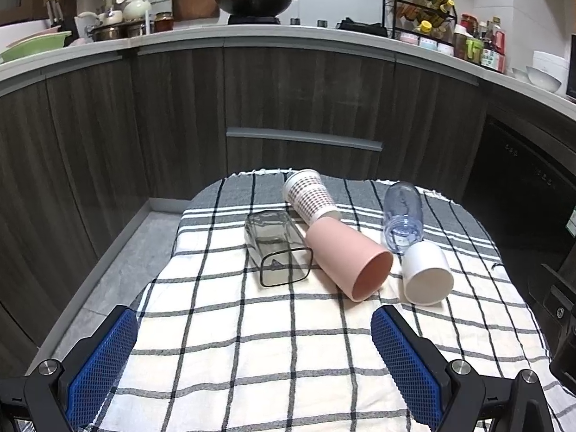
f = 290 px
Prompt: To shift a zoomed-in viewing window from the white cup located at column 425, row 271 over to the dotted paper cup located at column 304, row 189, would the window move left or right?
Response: Left.

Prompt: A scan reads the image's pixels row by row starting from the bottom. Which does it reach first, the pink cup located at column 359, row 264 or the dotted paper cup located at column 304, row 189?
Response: The pink cup.

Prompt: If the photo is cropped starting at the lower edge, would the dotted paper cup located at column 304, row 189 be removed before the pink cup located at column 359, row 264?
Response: No.

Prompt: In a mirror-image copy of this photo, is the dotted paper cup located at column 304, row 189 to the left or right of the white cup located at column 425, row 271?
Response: Right.

